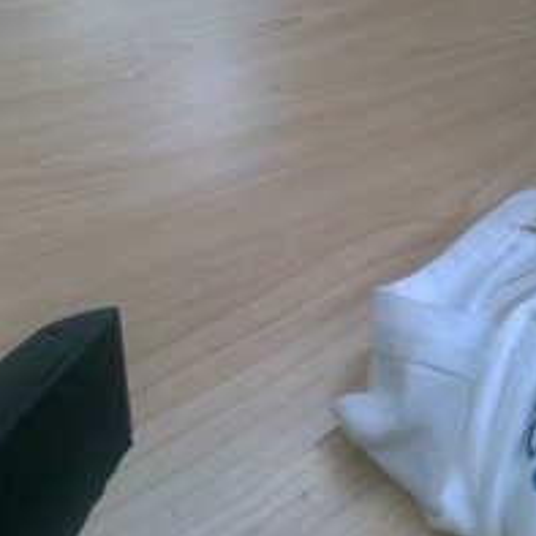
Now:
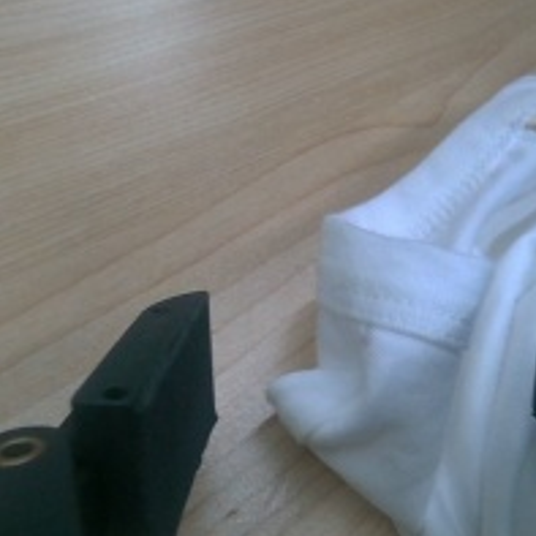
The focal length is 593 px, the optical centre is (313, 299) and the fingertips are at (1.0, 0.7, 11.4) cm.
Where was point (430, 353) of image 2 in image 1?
[446, 380]
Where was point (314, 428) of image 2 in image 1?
[365, 432]
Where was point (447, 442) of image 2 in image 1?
[459, 444]
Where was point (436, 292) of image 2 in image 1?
[453, 340]
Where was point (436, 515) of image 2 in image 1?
[450, 497]
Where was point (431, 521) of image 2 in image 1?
[446, 501]
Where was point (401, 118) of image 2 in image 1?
[433, 214]
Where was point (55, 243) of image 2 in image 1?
[181, 301]
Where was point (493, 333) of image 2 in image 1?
[496, 371]
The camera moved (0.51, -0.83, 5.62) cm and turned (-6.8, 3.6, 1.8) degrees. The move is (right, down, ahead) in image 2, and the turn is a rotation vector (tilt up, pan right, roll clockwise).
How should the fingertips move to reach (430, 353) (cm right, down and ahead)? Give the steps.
Match in image 1: (446, 380)
Lens distortion: small
With the camera's turn undone = (446, 380) rotated by (6.8, -3.6, -1.8) degrees = (408, 305)
Parallax in y = 305 - 353 = -48 px
Pixels from centre = 305 - 299 = 6 px
Depth = (focal length * move down - pixels from centre * move ahead) / parallax = (593 * (-0.83) - 6 * 5.62) / (-48) = (-492.19 - 33.72) / (-48) = -525.91 / (-48) = 11.0 cm
Right of the camera = (x - centre x) * depth / focal length = (430 - 313) * 11.0 / 593 = 2.2 cm
Down from the camera = (y - centre y) * depth / focal length = (353 - 299) * 11.0 / 593 = 1.0 cm
From the fingertips = (right, down, depth) - fingertips = (2.2, 1.0, 11.0) - (1.0, 0.7, 11.4) = (1.2, 0.3, -0.4) cm
Between the fingers? yes
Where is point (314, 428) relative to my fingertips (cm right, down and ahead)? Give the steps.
Match in image 1: (365, 432)
Lens distortion: small
With the camera's turn undone = (365, 432) rotated by (6.8, -3.6, -1.8) degrees = (330, 358)
Parallax in y = 358 - 428 = -70 px
Pixels from centre = 358 - 299 = 59 px
Depth = (focal length * move down - pixels from centre * move ahead) / parallax = (593 * (-0.83) - 59 * 5.62) / (-70) = (-492.19 - 331.58) / (-70) = -823.77 / (-70) = 11.8 cm
Right of the camera = (x - centre x) * depth / focal length = (314 - 313) * 11.8 / 593 = 0.0 cm
Down from the camera = (y - centre y) * depth / focal length = (428 - 299) * 11.8 / 593 = 2.6 cm
From the fingertips = (right, down, depth) - fingertips = (0.0, 2.6, 11.8) - (1.0, 0.7, 11.4) = (-1.0, 1.9, 0.4) cm
Between the fingers? no
